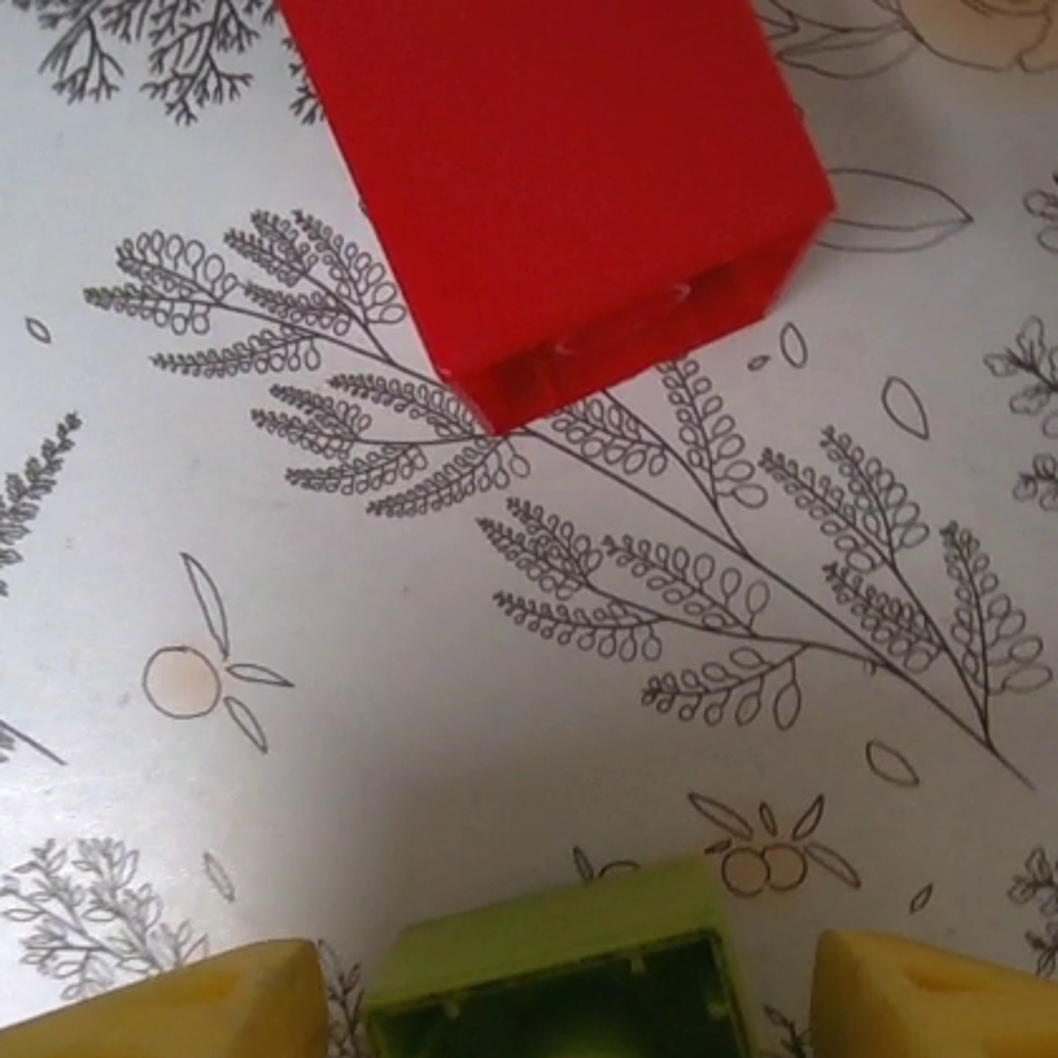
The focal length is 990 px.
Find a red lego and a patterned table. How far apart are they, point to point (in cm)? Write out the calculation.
Red lego: pixel (551, 178), depth ≈ 7.1 cm
Patterned table: pixel (374, 733), depth ≈ 10.5 cm
Difference in the image plane ≈ 4.8 cm
Depth difference = 10.5 − 7.1 = 3.4 cm
Distance = √(difference in the image plane² + depth difference²) = √(4.8² + 3.4²) = 5.9 cm
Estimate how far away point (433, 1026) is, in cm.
8.9
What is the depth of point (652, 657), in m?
0.10
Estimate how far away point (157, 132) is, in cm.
10.4
